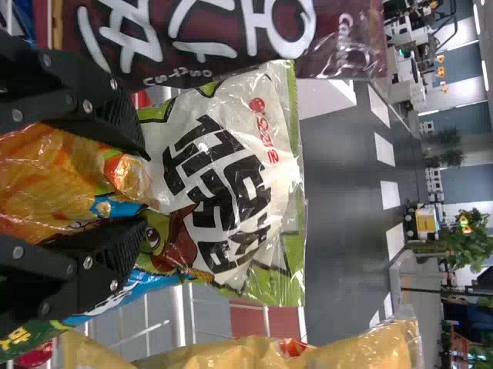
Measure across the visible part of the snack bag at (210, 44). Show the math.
True span ~ 22.5 cm
Edges: (53, 44), (385, 44)
Span in the image = 385 - 53 = 332 px
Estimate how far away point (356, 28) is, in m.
0.198
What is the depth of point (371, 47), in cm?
20.0
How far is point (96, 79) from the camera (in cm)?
12.3
